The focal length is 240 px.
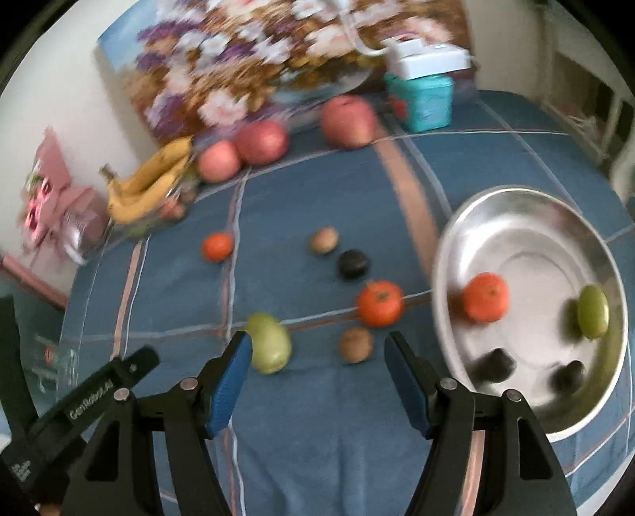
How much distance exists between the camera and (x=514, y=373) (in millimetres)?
132

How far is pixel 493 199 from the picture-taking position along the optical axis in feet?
0.574

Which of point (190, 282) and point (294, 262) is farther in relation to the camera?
point (190, 282)

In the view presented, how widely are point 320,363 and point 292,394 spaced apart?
0.113 ft

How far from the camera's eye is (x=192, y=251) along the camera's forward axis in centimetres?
29.0

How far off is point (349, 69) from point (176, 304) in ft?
1.332

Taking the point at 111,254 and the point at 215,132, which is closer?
the point at 215,132

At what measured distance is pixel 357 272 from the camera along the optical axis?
7.98 inches

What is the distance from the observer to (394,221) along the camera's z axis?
222 millimetres

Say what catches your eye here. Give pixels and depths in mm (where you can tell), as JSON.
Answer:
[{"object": "brown nut", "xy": [355, 345], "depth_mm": 167}, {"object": "dark fruit", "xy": [353, 263], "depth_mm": 203}, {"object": "steel bowl", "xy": [512, 206], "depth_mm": 176}, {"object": "green mango", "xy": [268, 341], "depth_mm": 175}, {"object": "green fruit", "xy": [593, 311]}]

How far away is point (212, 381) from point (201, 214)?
304 millimetres

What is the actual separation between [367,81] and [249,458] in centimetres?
48.9

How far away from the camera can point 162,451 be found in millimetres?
174

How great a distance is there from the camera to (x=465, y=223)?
0.578 feet

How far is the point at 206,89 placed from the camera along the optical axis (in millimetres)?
273

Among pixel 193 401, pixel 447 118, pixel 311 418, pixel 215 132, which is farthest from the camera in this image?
pixel 215 132

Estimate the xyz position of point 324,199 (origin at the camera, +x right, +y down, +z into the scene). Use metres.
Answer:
(0.009, -0.081, 0.261)

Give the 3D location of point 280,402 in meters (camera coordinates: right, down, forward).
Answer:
(-0.030, 0.107, 0.179)
